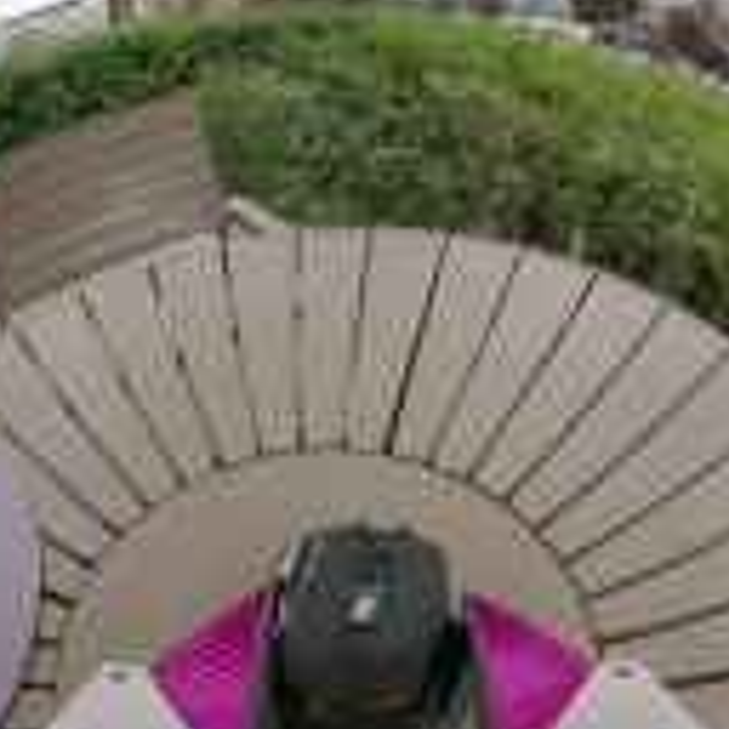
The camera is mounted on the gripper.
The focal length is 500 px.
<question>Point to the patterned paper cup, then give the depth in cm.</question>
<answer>Patterned paper cup not found</answer>
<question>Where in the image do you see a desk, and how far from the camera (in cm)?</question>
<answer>(367,390), 30.8cm</answer>
